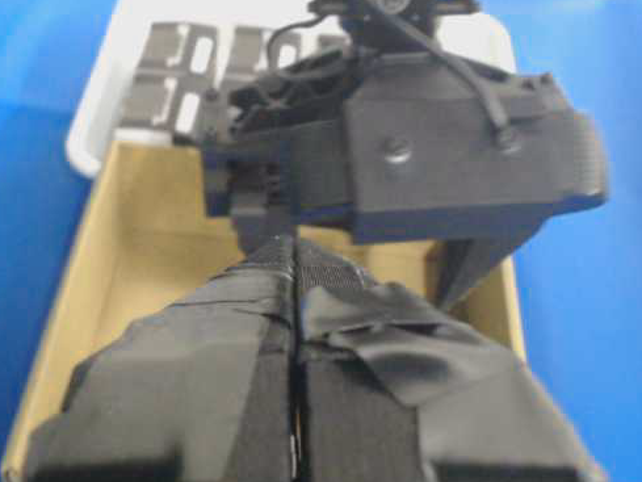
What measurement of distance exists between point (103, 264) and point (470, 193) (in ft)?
0.88

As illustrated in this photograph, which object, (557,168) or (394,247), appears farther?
(394,247)

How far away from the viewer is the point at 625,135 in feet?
2.09

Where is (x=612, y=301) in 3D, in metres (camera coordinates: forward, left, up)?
(0.523, -0.181, -0.038)

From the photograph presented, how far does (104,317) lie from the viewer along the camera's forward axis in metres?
0.48

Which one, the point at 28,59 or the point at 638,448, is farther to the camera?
the point at 28,59

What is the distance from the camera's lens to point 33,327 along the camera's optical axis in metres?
0.47

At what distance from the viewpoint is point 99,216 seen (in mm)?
462

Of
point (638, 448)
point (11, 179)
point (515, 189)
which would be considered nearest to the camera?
point (515, 189)

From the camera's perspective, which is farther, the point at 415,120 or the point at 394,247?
the point at 394,247

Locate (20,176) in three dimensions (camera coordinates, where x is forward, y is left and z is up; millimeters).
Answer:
(550, 200, 43)

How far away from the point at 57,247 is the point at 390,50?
279mm

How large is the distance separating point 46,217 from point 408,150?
31.8cm

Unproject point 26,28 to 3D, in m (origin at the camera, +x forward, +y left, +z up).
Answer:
(0.667, 0.238, 0.172)

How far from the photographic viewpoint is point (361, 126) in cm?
28.8

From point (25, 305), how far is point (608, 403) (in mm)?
334

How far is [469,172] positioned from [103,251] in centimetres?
26.4

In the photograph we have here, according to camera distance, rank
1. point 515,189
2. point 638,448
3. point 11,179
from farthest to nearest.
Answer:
1. point 11,179
2. point 638,448
3. point 515,189

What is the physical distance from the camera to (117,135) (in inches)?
19.90

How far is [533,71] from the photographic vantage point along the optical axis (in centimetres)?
68.6

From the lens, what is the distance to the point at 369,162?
283 mm

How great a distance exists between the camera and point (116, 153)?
1.599 ft

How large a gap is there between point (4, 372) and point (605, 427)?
326 mm
